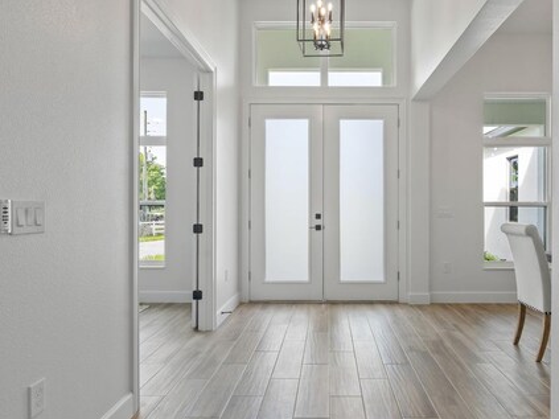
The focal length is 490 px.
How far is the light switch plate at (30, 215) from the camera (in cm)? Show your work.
Edges: (28, 200), (28, 234)
Real size ≈ 11.9 cm
Size in pixels = 234 − 200 = 34 px
Depth = focal length × real size ÷ size in pixels = 490 × 11.9 ÷ 34 = 171.5 cm
